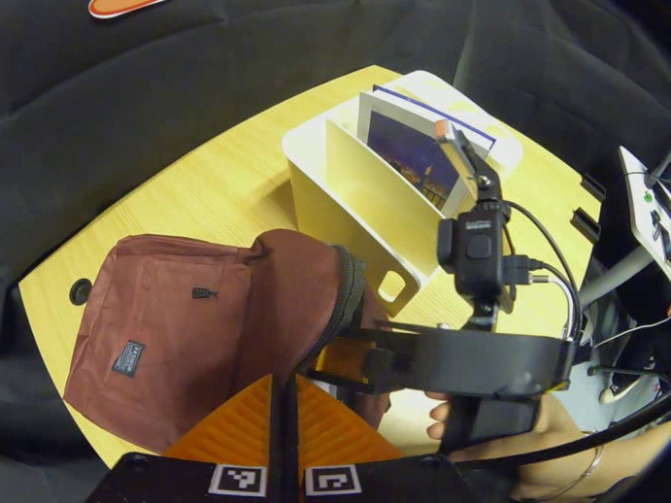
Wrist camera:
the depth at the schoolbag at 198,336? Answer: roughly 316 millimeters
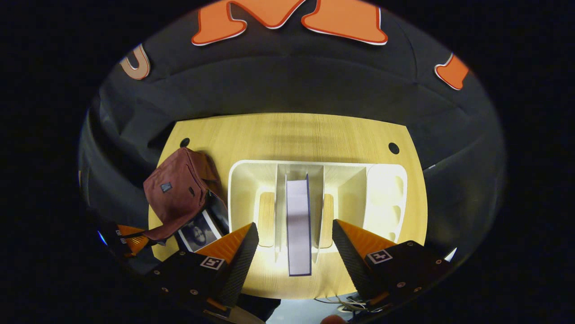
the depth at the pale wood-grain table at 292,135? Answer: roughly 479 millimeters
